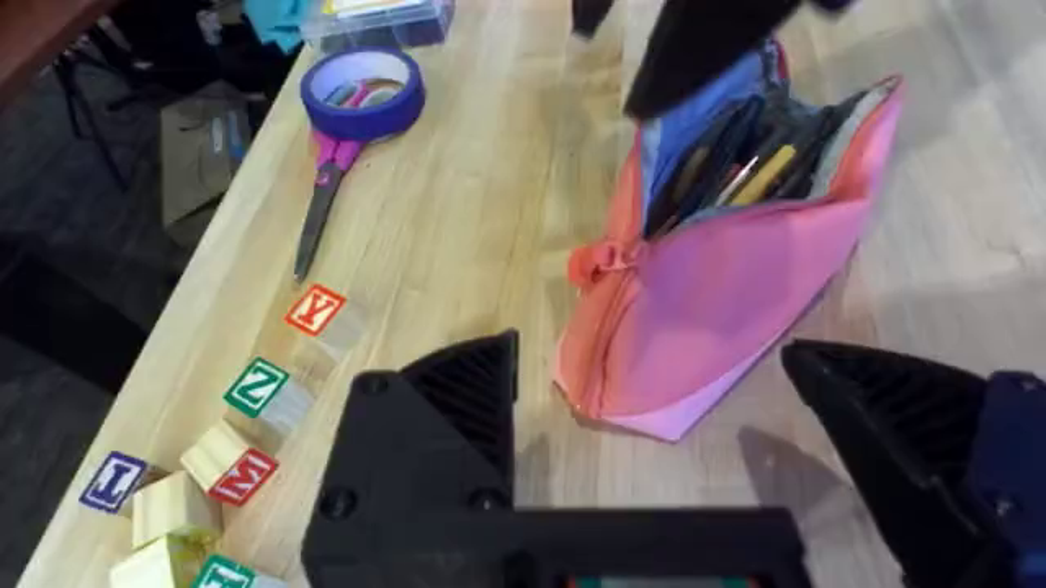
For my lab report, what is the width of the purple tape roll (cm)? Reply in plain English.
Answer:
The true width of the purple tape roll is 9.3 centimetres.
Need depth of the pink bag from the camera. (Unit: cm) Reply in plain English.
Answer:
From where the picture was taken, the pink bag is about 26.1 centimetres away.
